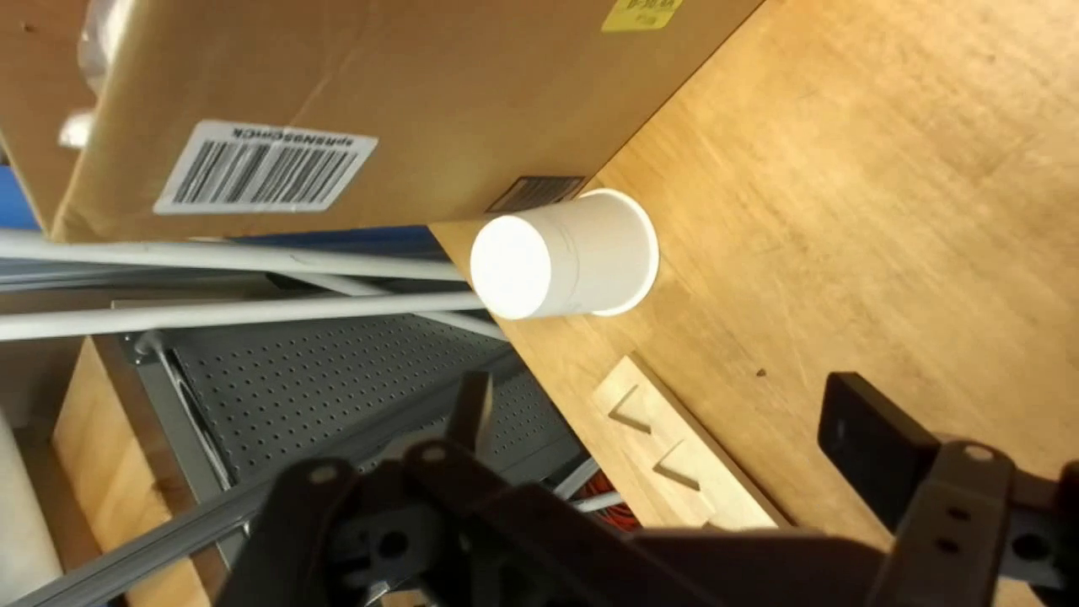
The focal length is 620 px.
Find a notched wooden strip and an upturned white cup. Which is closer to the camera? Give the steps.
Notched wooden strip: at (687, 451), depth ≈ 41.7 cm
Upturned white cup: at (573, 254), depth ≈ 35.9 cm
Depths: 35.9 < 41.7
Answer: upturned white cup
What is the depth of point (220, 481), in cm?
84.6
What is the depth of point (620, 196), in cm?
42.7
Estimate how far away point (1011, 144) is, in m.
0.300
